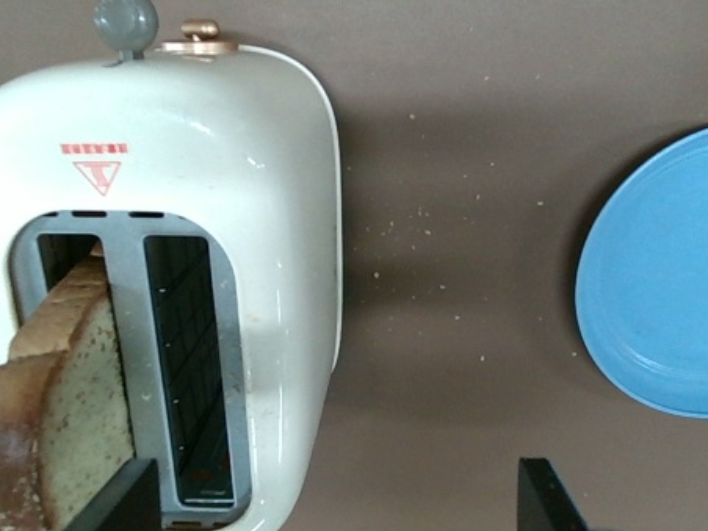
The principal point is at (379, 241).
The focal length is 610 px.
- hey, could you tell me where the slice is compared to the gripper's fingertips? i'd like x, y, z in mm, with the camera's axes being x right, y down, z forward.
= (-96, -4, 31)
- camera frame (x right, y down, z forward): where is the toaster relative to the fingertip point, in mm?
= (-59, -92, 51)
